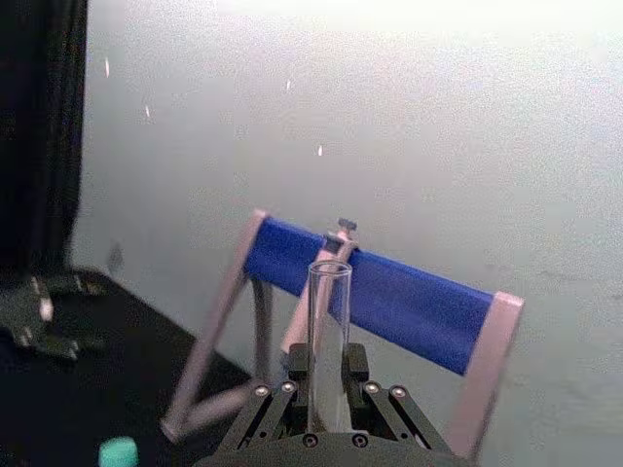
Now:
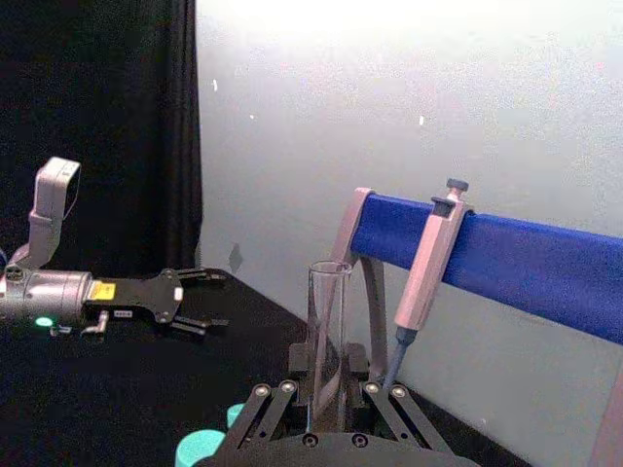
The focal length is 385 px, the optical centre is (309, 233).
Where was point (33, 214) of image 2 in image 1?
out of view
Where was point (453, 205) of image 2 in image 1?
[342, 243]
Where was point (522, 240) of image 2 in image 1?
[401, 282]
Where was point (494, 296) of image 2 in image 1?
[374, 332]
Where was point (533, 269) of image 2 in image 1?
[409, 310]
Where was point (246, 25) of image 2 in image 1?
[150, 9]
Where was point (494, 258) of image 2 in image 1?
[376, 296]
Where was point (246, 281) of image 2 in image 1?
[127, 285]
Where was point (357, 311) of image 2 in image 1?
[245, 326]
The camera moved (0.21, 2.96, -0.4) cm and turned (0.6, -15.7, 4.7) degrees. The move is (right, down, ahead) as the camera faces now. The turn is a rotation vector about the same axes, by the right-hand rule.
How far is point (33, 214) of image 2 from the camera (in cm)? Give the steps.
In image 1: out of view, so can't triangulate
Depth ≈ 33.0 cm
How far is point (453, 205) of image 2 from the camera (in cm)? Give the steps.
In image 1: (342, 243)
Lens distortion: small
With the camera's turn undone = (342, 243) rotated by (-0.6, 15.7, -4.7) degrees = (455, 240)
Parallax in y = 240 − 205 = 35 px
Pixels from centre = 240 − 233 = 7 px
Depth = (focal length × move down − pixels from centre × move ahead) ÷ parallax = (385 × 2.96 − 7 × (-0.4)) ÷ 35 = (1139.6 − (-2.8)) ÷ 35 = 1142.4 ÷ 35 = 32.6 cm
